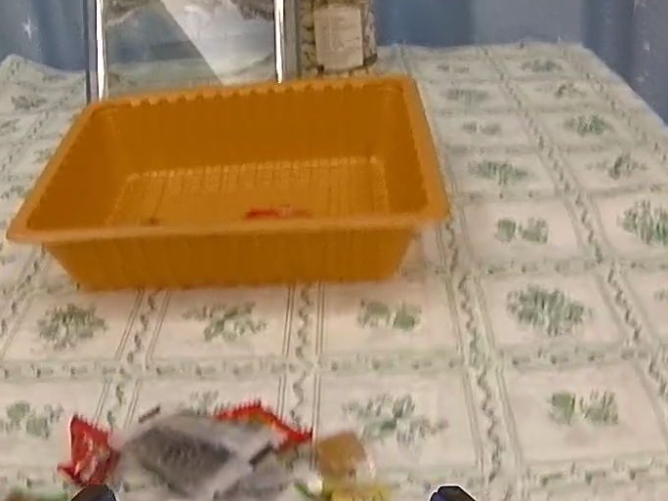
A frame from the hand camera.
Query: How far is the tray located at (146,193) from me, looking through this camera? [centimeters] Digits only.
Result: 58.1
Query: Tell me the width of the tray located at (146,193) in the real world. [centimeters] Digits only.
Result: 27.2
